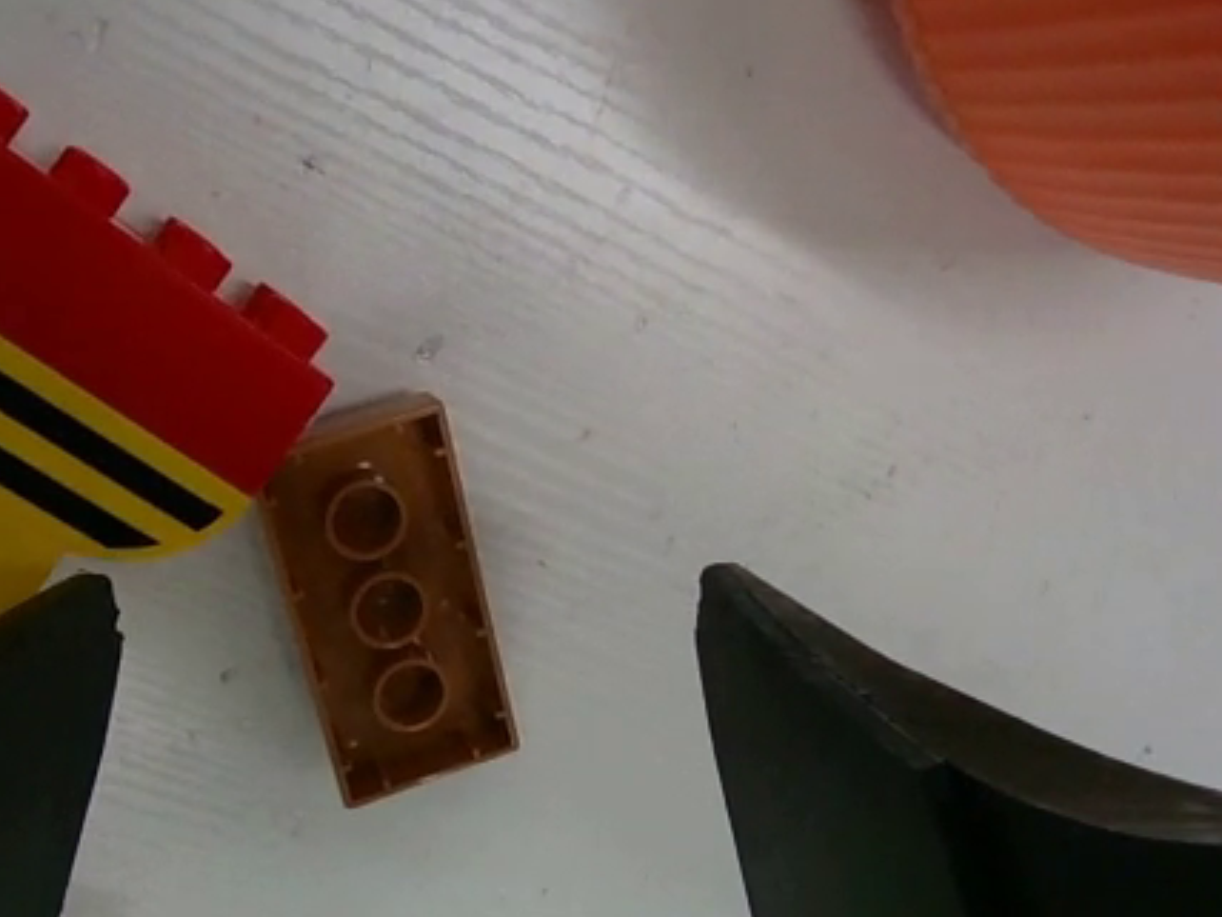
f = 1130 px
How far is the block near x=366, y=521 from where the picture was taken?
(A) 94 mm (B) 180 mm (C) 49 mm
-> B
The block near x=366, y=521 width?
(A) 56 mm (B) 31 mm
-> B
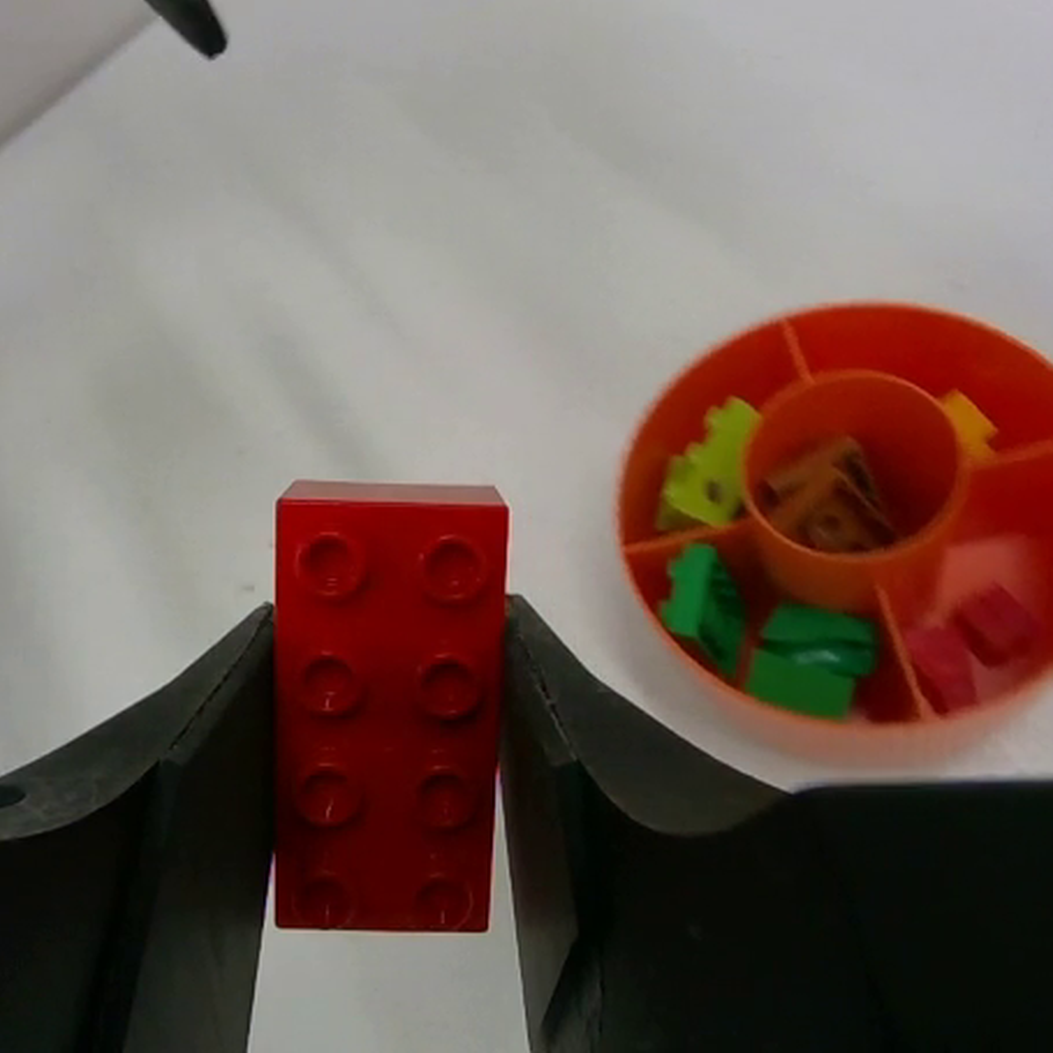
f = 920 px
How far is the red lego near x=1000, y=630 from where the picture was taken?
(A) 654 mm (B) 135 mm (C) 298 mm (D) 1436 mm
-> C
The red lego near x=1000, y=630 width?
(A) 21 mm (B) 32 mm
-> A
